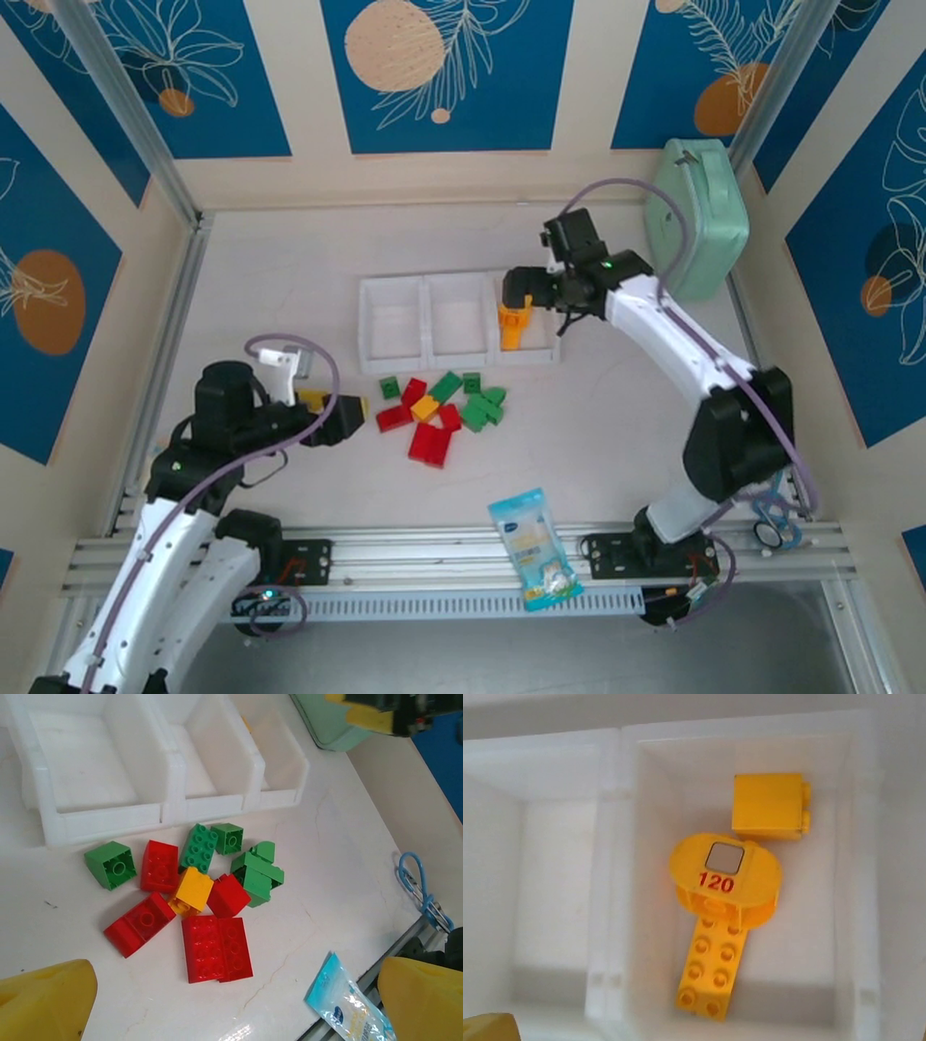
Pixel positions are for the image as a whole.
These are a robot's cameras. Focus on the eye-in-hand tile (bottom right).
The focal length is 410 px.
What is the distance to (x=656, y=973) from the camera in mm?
226

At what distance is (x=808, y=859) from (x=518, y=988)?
0.218m

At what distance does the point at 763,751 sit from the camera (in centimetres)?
20.1

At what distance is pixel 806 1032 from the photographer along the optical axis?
222mm

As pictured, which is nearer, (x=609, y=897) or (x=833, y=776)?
(x=609, y=897)

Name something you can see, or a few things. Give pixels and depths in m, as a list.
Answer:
- small yellow cube (769, 805): 0.226 m

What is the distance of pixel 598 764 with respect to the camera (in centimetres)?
22.6

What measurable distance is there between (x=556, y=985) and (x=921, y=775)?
0.892 ft

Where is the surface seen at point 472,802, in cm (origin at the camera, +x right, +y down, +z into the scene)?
(-13.6, -4.0, 25.9)

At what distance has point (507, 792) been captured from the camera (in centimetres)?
27.9

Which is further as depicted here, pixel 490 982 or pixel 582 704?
pixel 582 704

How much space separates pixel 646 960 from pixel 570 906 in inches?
3.95

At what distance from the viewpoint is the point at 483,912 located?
10.56 inches

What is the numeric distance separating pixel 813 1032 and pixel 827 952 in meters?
0.047

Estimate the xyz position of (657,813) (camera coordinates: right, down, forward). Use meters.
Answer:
(-0.020, -0.030, 0.228)

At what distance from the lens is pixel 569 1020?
0.787ft

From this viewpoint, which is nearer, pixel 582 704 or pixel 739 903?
pixel 739 903

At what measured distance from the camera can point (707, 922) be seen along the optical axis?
0.816 ft
